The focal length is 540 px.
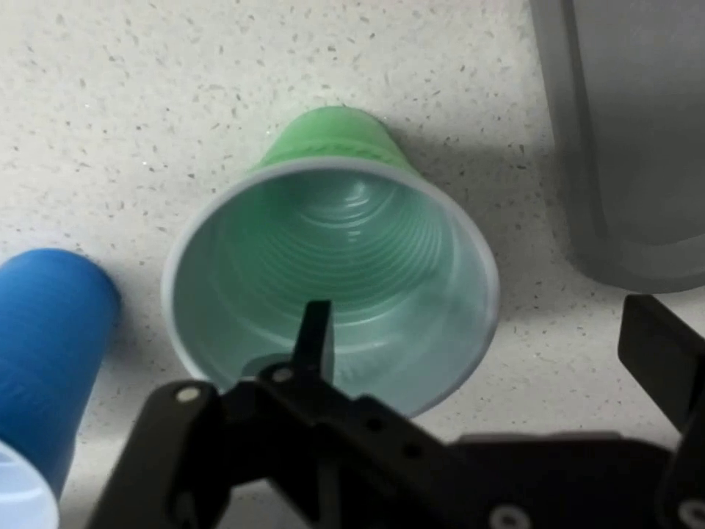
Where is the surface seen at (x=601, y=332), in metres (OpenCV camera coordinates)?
(0.145, 0.039, 0.305)

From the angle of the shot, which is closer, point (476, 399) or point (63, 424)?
point (63, 424)

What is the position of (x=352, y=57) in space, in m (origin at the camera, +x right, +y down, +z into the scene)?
(0.000, -0.088, 0.227)

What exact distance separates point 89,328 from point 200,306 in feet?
0.359

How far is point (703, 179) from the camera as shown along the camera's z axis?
25.6cm

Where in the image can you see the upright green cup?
[344,140]

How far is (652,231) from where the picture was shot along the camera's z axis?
269 millimetres

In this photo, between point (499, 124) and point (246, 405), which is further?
point (499, 124)

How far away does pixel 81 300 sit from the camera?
25.0cm

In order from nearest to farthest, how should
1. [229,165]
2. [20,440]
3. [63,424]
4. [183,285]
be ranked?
[183,285] → [20,440] → [63,424] → [229,165]

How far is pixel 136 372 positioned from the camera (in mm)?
311

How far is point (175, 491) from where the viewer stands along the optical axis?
84 millimetres

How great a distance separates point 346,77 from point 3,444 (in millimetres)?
182

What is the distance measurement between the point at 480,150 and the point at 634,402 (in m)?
0.204

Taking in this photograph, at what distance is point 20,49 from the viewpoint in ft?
0.732

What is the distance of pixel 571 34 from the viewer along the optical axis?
21.8cm

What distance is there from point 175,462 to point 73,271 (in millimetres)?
203

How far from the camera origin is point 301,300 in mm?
209
